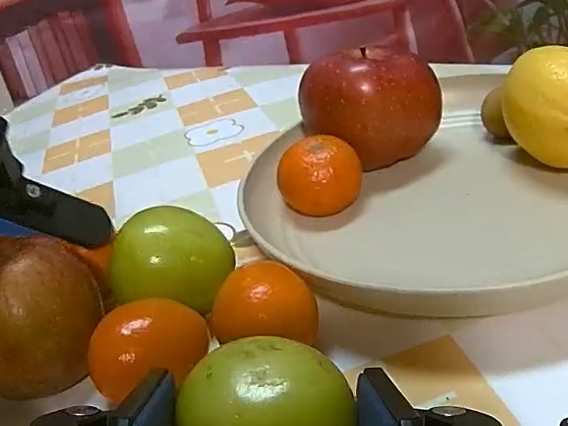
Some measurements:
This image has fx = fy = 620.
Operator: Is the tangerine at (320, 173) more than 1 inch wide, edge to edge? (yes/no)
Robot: yes
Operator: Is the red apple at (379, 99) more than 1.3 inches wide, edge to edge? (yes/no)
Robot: yes
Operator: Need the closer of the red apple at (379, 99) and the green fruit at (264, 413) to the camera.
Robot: Going with the green fruit.
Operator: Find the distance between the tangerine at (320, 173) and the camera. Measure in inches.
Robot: The tangerine at (320, 173) sits about 10.6 inches away.
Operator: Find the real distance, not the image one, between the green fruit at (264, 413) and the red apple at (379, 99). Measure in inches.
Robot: Close to 7.3 inches.
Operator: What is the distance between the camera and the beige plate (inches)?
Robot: I'd say 9.8 inches.
